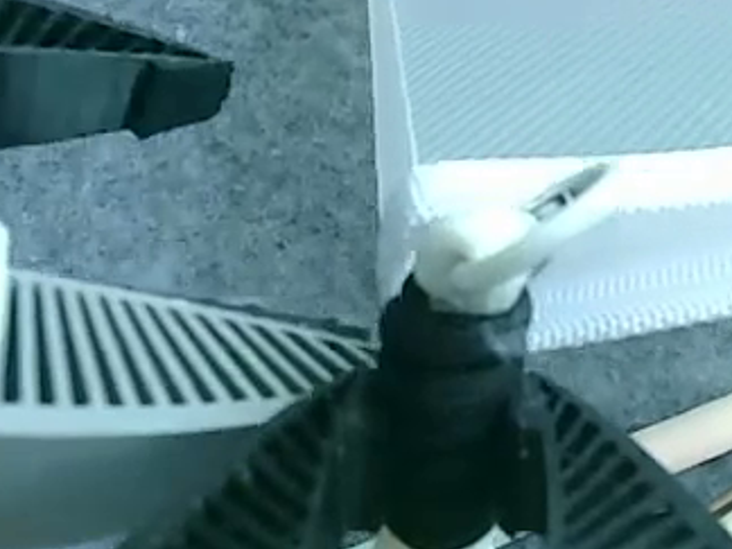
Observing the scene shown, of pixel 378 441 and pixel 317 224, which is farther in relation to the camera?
pixel 317 224

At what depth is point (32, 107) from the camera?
153mm

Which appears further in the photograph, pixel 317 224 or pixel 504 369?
pixel 317 224

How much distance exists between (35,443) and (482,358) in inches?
1.75

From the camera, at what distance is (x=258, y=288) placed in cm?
26.3

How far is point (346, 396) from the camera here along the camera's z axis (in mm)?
115

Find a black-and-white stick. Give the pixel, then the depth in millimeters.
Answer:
[455, 330], 110 millimeters

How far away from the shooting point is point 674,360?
246 mm

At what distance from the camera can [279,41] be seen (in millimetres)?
287

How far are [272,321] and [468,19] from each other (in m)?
0.175

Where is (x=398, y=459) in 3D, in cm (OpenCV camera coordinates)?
(0.4, 2.1, 11.9)

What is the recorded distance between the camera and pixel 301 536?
0.099 meters

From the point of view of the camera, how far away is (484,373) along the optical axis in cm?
11.2

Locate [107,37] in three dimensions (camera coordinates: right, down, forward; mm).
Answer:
(-38, -35, 156)

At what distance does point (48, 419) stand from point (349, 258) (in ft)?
0.550

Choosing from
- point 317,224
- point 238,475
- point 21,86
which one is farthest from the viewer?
point 317,224

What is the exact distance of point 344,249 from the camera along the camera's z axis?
26.5 centimetres
